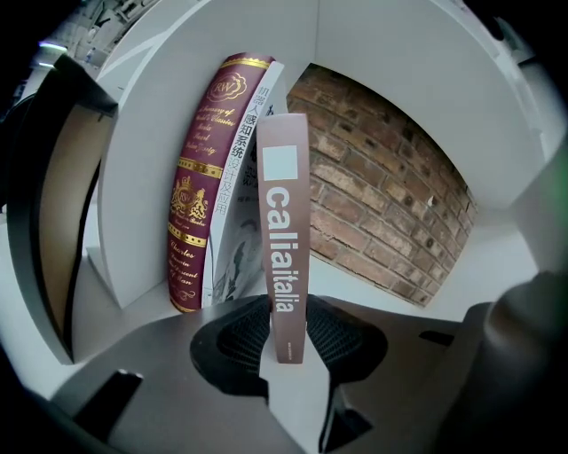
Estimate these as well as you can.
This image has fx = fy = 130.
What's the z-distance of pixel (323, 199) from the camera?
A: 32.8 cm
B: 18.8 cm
A
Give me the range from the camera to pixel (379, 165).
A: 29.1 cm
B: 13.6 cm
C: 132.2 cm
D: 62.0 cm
A
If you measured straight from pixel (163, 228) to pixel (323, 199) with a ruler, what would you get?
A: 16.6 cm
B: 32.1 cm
B
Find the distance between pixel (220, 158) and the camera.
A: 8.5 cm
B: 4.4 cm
A
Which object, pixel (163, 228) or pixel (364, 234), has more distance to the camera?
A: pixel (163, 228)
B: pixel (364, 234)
B
